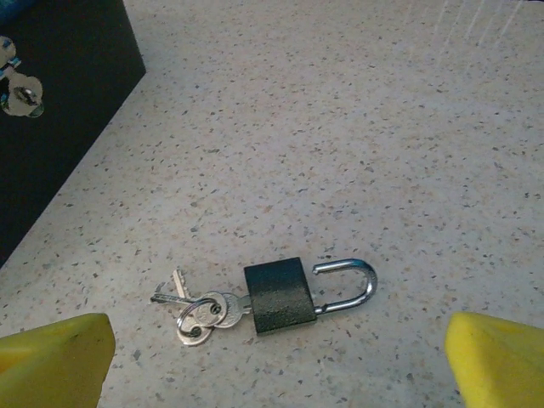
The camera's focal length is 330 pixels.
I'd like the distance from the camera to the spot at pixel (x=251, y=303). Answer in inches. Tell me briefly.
5.9 inches.

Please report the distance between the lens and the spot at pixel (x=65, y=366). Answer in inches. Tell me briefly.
2.9 inches or so.

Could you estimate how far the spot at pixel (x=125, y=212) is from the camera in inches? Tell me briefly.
Approximately 7.6 inches.

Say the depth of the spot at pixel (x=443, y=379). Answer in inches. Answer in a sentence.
The depth is 5.6 inches.

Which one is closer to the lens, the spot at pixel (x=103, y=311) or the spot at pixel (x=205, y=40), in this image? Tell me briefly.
the spot at pixel (x=103, y=311)

